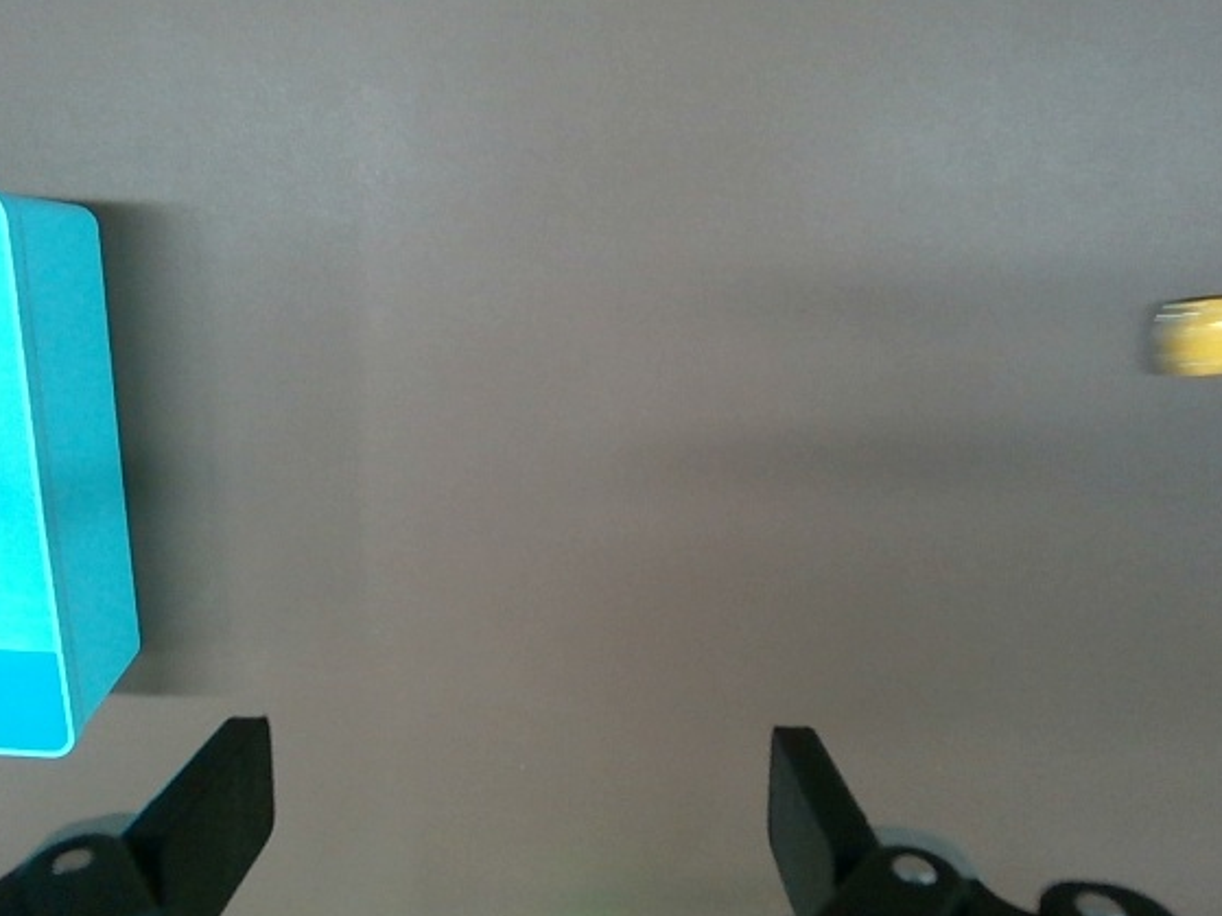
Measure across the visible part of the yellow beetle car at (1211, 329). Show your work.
Actual span ≈ 4.9 cm
Endpoints: (1211, 296), (1211, 374)
Span in pixels = 374 − 296 = 78 px
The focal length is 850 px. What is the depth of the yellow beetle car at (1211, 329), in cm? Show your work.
Distance = focal length × actual span / span in pixels = 850 × 4.9 / 78 = 53.4 cm
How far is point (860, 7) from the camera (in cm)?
47.7
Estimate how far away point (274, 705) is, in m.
0.595
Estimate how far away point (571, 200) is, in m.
0.505
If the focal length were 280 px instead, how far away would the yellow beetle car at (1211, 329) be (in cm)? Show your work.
Distance = focal length × actual span / span in pixels = 280 × 4.9 / 78 = 17.6 cm
